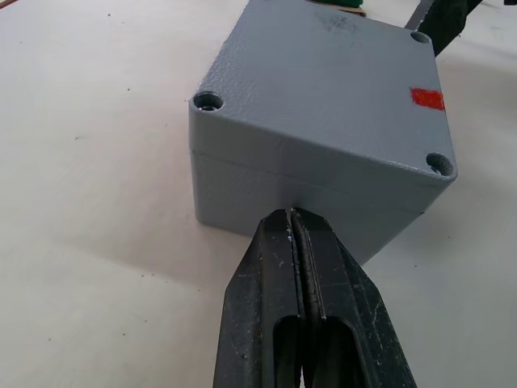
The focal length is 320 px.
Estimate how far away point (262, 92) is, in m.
0.089
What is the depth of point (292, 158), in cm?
8.6
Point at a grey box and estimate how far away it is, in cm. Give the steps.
Pixel: (309, 119)
Edges: (193, 97), (454, 161)
Span in the image = sqrt((454 - 193)^2 + (161 - 97)^2) = 269 px
Actual span: about 7.1 cm
Depth = focal length * actual span / span in the image = 320 * 7.1 / 269 = 8.4 cm
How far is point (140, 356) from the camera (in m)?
0.097
